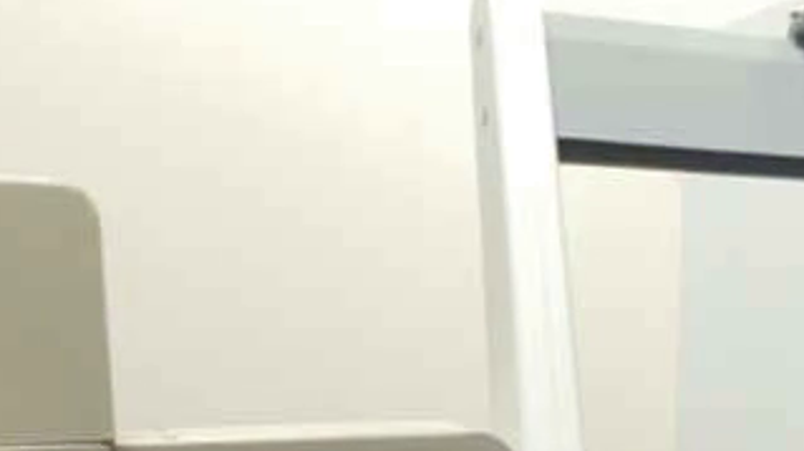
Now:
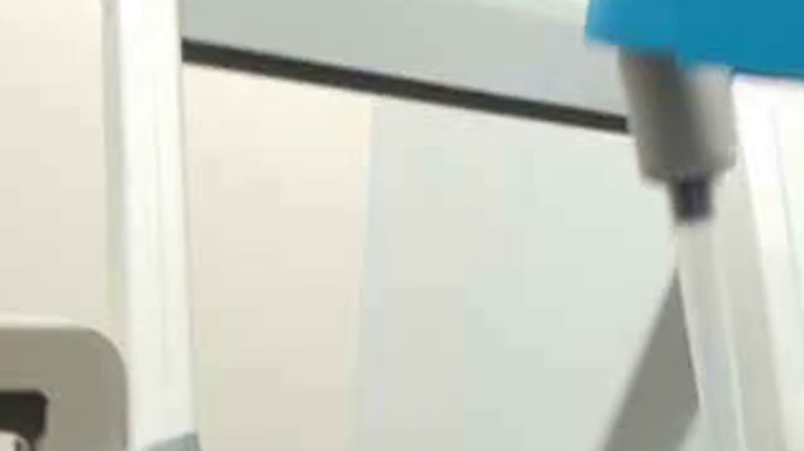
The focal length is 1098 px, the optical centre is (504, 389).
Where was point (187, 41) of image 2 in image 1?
[563, 140]
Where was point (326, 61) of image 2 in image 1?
[692, 147]
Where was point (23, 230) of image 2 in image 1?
[350, 332]
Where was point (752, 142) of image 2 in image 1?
out of view
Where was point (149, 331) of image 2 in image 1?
[542, 433]
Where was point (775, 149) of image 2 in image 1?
out of view
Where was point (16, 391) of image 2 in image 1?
out of view
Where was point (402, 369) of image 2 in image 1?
out of view
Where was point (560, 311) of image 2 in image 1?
out of view
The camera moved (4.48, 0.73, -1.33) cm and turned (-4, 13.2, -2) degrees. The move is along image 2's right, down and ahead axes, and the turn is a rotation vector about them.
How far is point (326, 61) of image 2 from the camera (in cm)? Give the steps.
Same point in image 1: (692, 147)
Lens distortion: small
Corrected for the turn = (692, 147) rotated by (4, -13.2, 2) degrees = (448, 71)
Shift in x = 448 - 326 = 122 px
Pixels from centre = 448 - 504 = -56 px
Depth = (focal length * move right - pixels from centre * move ahead) / shift = (1098 * 4.48 - (-56) * (-1.33)) / 122 = (4919.04 - 74.48) / 122 = 4844.56 / 122 = 39.7 cm
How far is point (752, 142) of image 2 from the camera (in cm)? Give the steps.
Same point in image 1: out of view, so can't triangulate
Depth ~ 50.1 cm
